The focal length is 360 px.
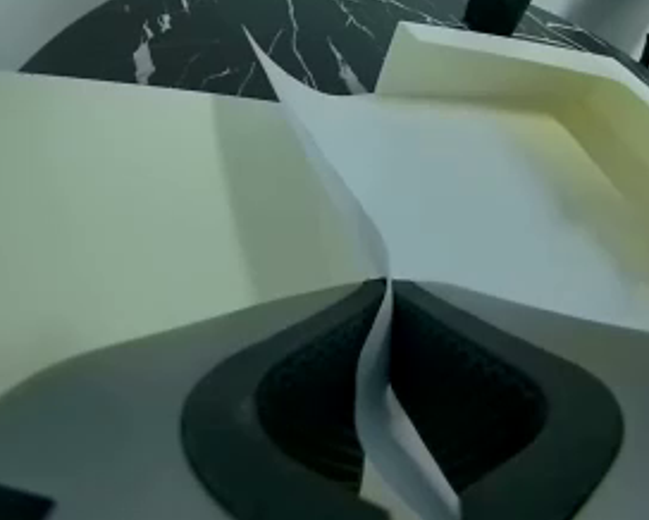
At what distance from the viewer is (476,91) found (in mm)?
210

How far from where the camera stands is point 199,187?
0.564 ft

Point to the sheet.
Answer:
(502, 201)

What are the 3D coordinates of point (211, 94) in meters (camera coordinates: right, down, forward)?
(-0.072, -0.094, 0.200)

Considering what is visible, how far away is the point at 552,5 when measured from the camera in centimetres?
68.3

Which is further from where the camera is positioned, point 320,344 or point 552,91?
point 552,91

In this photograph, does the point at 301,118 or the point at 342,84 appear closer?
the point at 301,118

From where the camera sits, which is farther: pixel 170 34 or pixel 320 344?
pixel 170 34

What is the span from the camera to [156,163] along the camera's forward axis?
17.3 cm

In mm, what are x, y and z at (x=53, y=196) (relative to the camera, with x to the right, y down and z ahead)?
(-124, -19, 151)

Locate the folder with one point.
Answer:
[22, 201]

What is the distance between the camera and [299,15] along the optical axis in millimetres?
285

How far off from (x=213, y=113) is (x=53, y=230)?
0.103m

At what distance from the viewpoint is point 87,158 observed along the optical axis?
163 millimetres

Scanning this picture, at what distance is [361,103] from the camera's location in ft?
0.687

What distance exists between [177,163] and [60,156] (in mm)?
59

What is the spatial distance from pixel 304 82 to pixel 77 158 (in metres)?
0.150

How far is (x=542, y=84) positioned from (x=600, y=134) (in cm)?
6.4

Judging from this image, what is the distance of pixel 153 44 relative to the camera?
0.230 m
